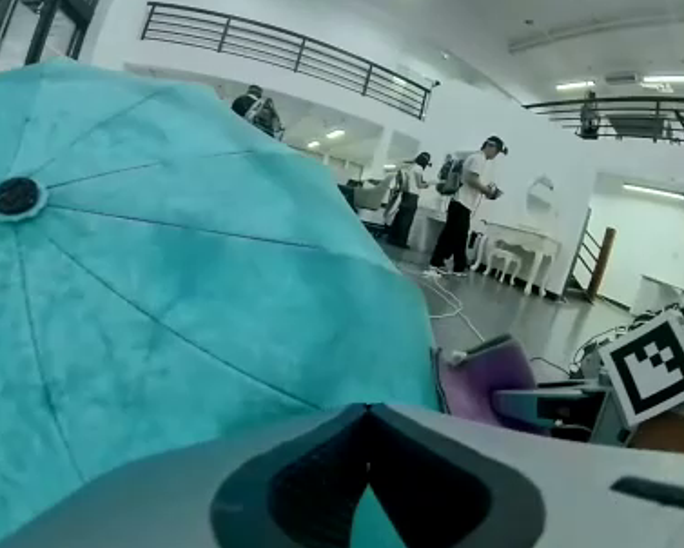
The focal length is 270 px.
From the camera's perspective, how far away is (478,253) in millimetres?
3548

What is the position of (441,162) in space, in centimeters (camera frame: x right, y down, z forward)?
(188.8, -214.2, 478.6)

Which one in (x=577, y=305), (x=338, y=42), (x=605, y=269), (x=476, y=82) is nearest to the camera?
(x=577, y=305)

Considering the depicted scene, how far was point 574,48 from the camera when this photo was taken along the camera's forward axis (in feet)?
13.457

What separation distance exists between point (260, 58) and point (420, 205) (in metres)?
4.074

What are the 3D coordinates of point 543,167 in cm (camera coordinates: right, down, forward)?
(283.7, -151.2, 314.8)

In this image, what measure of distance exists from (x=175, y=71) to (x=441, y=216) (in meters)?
5.349

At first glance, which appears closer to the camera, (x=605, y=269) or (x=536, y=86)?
(x=605, y=269)

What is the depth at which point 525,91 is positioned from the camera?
6.026 meters

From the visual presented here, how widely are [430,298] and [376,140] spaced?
531.2 centimetres

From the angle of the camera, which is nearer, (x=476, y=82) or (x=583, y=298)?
(x=583, y=298)

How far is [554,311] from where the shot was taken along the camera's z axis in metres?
2.410

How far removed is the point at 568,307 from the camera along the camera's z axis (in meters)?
2.681

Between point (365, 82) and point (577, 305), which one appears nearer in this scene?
point (577, 305)

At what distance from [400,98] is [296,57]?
2.373 m

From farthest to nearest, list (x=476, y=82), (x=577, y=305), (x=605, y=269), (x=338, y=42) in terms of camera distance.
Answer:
1. (x=476, y=82)
2. (x=338, y=42)
3. (x=605, y=269)
4. (x=577, y=305)

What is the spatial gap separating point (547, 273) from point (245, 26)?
254.35 inches

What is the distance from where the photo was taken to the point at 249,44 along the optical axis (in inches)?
159.81

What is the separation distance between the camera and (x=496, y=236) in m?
3.376

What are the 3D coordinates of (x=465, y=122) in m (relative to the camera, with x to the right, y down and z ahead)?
(2.255, -2.822, 4.369)

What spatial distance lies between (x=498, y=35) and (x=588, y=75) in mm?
2764

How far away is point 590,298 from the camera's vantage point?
3523 millimetres

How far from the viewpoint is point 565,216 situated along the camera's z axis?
2.912 meters
